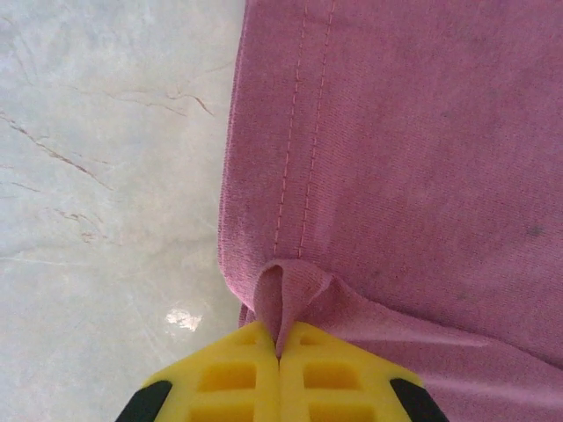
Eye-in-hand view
Prompt: From the camera, how far is the surface at 339,195? No need to be exact.
Response: 9 centimetres

Prompt: Between the surface at 158,43 and the surface at 495,272, what's the distance? No need to be exact.
Response: 11 centimetres

Prompt: Find the real distance, not the image one, between the surface at 101,290 and the surface at 153,323. No need to be exact.
Response: 2 centimetres

Prompt: Estimate the camera's range to the surface at 153,323. No need to be exact.
Response: 11 centimetres

